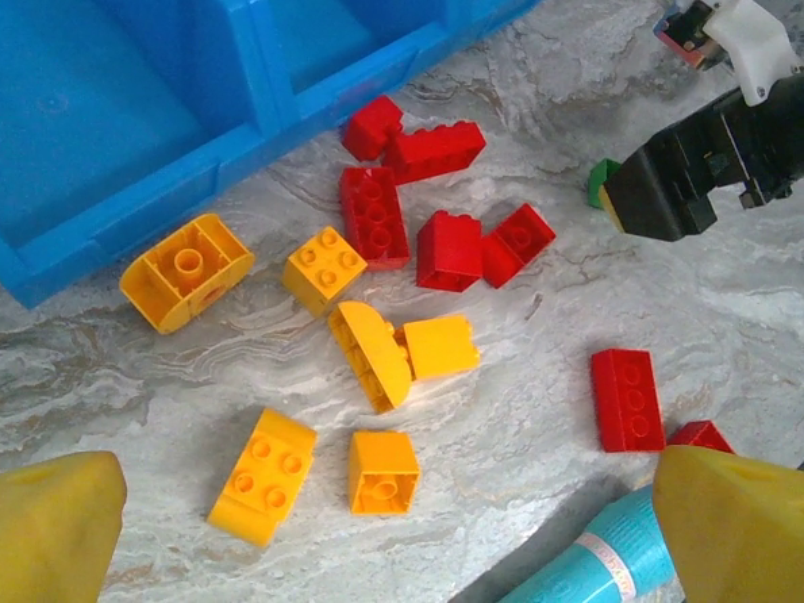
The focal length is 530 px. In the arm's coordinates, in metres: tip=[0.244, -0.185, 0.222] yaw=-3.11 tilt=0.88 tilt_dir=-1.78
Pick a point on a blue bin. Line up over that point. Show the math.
Blue bin: pixel (142, 204)
Going straight down, the gripper lands at: (286, 493)
Error right in the picture: about -0.080 m
Error up in the picture: about 0.129 m
Picture right, in the arm's axes = (cos(yaw), sin(yaw)) = (cos(-3.11), sin(-3.11)) = (-1.000, -0.032)
Picture up, in the arm's axes = (-sin(yaw), cos(yaw)) = (0.032, -1.000)
Move = error right * picture right + error up * picture up = -0.080 * (-1.000, -0.032) + 0.129 * (0.032, -1.000) = (0.084, -0.126) m
New position = tip + move = (0.244, -0.185) + (0.084, -0.126) = (0.328, -0.311) m
Length of the move = sqrt(0.084^2 + (-0.126)^2) = 0.151 m
Lined up before the move (within 0.02 m)? 0.151 >= 0.02, so no
